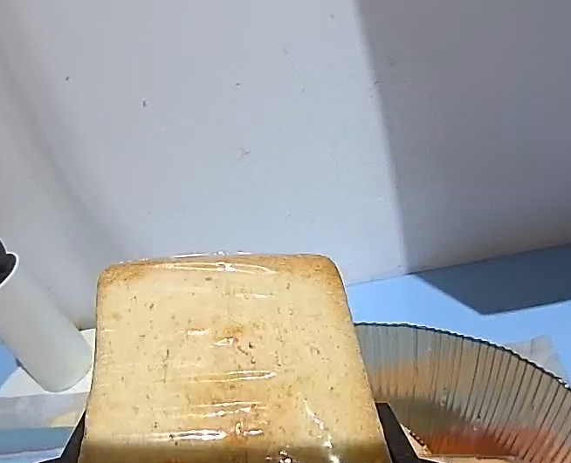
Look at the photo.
- depth from camera for the point at x=228, y=63
In millimeters, please.
= 282
- Measure the point at x=251, y=377 to the point at x=228, y=63, straight line. In millimeters, please.
= 222
- How far back from the lens is the point at x=410, y=314? In millimeters, please.
= 338
- What's the z-distance of the point at x=61, y=193 from the camera? In millimeters, please.
= 337
